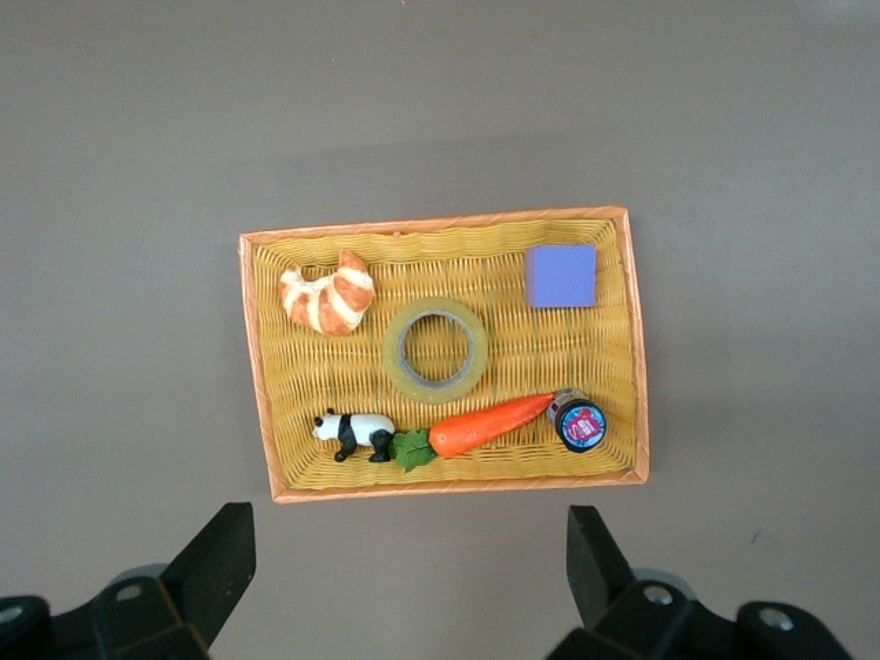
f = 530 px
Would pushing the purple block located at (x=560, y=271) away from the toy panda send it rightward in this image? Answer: yes
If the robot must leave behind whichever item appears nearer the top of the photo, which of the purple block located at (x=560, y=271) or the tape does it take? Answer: the tape
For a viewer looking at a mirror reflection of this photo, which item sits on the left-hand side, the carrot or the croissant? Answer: the carrot
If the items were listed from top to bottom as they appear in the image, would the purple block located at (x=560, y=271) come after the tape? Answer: no
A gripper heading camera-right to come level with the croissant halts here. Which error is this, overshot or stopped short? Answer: overshot
